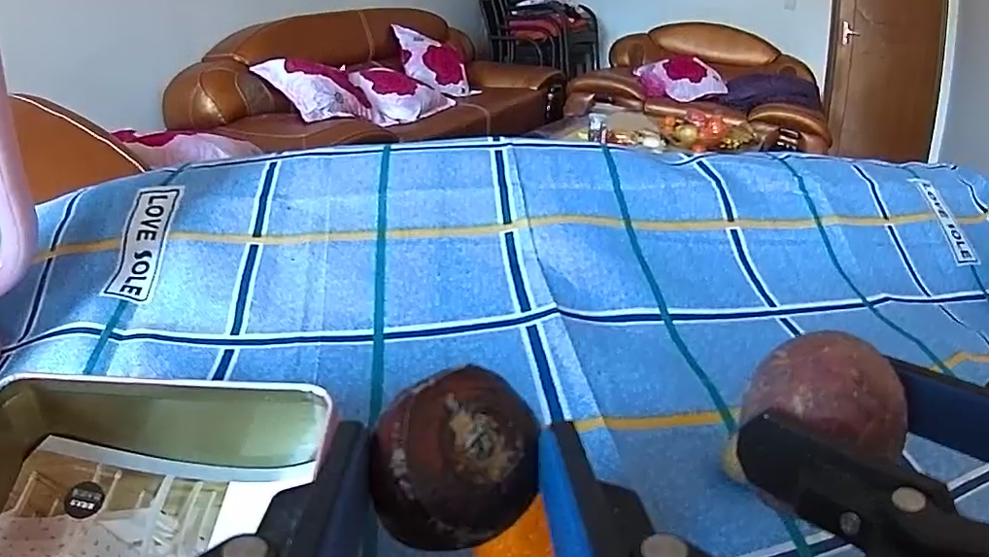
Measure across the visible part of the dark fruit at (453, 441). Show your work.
Real size ≈ 3.9 cm
Edges: (451, 550), (456, 367)
Apparent size = sqrt((456 - 451)^2 + (550 - 367)^2) = 183 px
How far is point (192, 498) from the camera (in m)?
0.204
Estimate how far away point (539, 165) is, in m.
0.393
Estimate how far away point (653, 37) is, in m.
3.470
